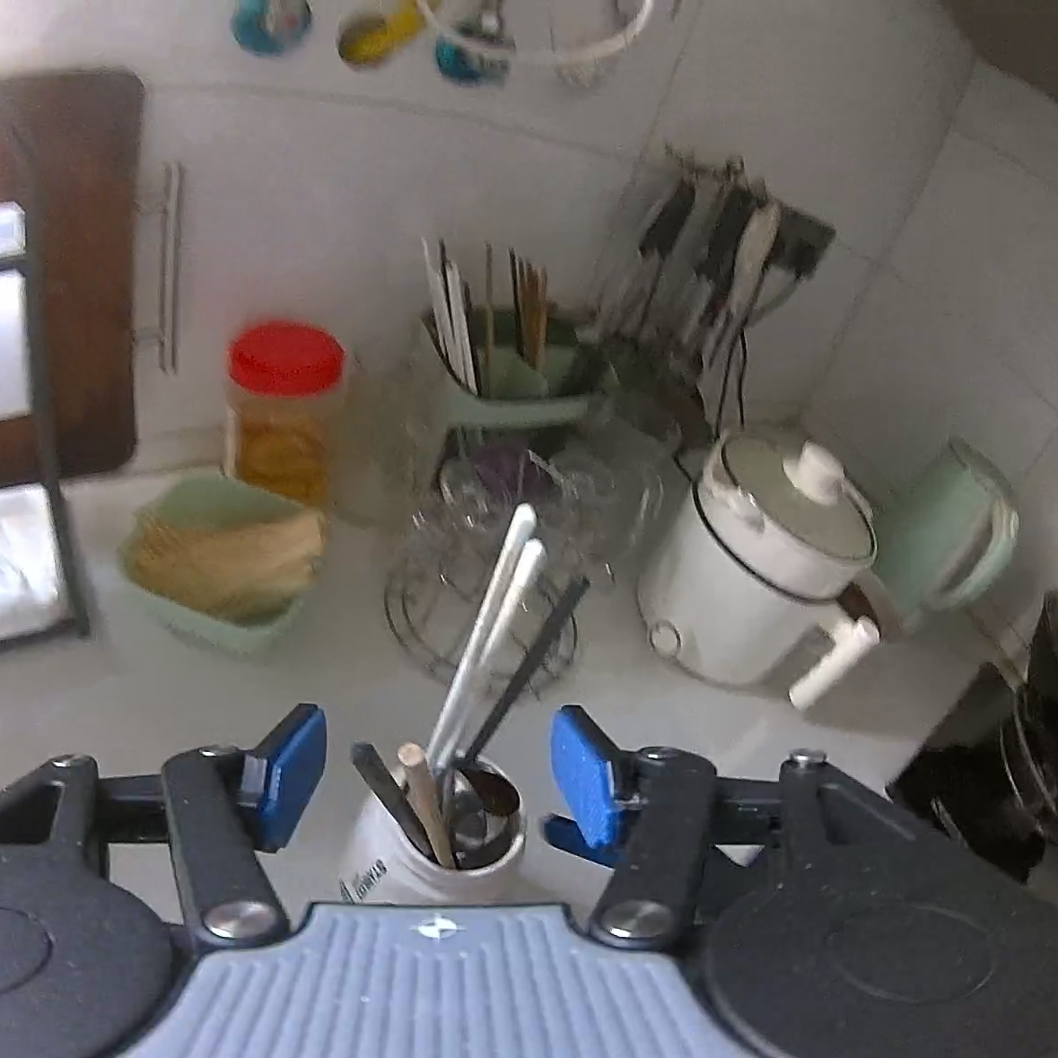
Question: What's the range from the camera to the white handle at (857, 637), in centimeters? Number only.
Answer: 50.7

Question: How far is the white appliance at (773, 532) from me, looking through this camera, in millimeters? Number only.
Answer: 481

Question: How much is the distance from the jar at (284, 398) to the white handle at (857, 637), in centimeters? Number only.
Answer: 51.9

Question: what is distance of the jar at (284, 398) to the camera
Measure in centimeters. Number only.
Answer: 49.3

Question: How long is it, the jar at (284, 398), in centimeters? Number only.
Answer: 14.1

